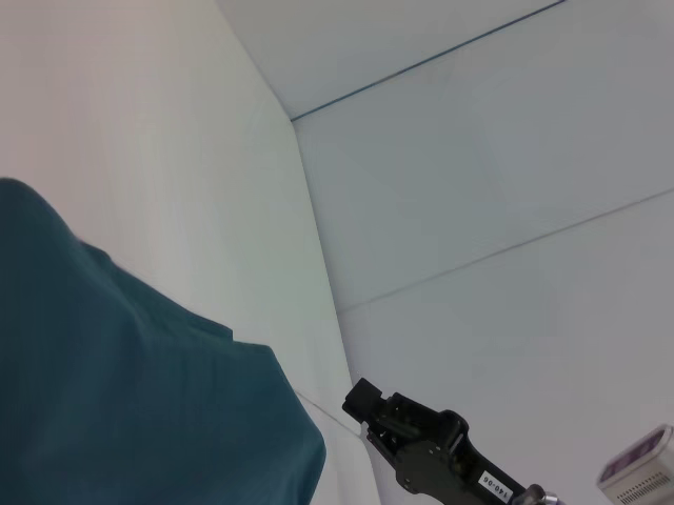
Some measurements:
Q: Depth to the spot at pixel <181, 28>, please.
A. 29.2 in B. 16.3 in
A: A.
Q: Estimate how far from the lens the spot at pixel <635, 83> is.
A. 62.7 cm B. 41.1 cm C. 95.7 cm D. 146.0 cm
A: C.
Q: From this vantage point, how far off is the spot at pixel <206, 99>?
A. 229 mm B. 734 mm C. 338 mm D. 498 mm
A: B.
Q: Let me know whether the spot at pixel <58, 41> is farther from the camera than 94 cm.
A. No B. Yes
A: A.
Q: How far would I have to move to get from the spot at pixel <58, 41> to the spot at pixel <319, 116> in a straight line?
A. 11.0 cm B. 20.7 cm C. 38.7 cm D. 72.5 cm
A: D.
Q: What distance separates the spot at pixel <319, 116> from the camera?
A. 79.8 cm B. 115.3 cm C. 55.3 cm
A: B.
